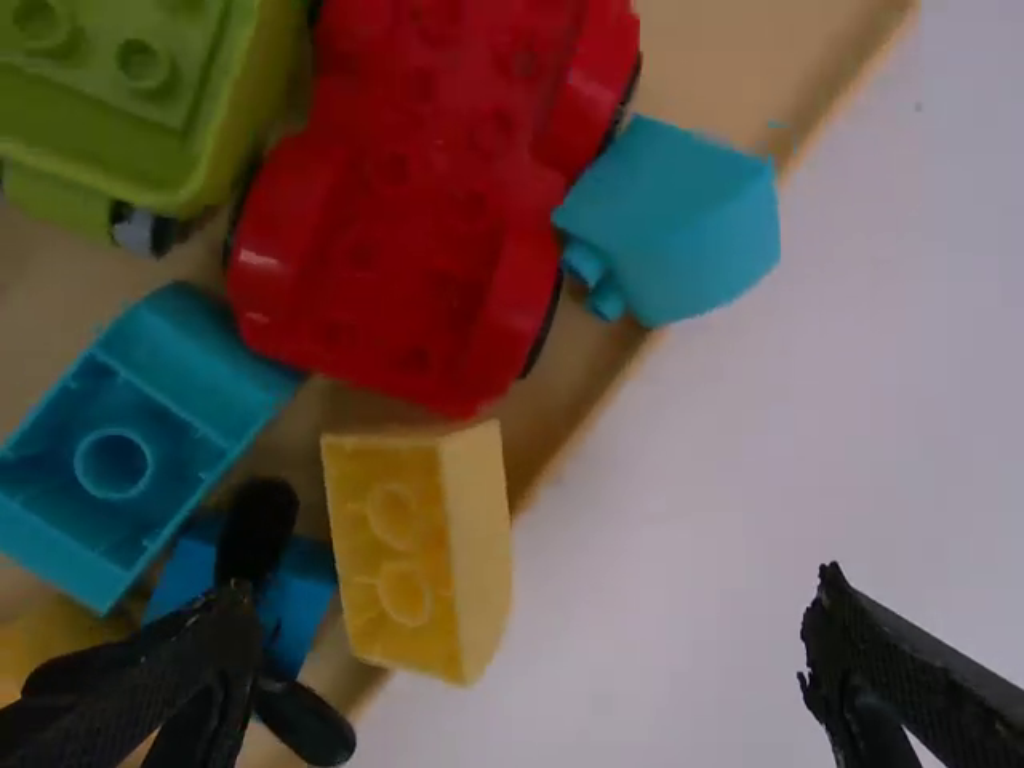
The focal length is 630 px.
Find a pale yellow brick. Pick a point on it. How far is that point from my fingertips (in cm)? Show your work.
Where the fingertips would meet: at (528, 616), depth ≈ 9.5 cm
Pale yellow brick: at (421, 551), depth ≈ 11.8 cm
Ahead = object depth - fingertip depth = 11.8 - 9.5 = 2.3 cm
Right of the fingertips ≈ -2.0 cm
Down from the fingertips ≈ -0.4 cm
Distance = √(ahead² + right² + down²) = √(2.3² + (-2.0)² + (-0.4)²) = 3.1 cm
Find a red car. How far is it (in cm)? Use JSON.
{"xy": [424, 210], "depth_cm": 11.5}
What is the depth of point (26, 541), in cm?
11.4
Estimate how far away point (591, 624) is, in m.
0.161
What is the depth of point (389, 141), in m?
0.113
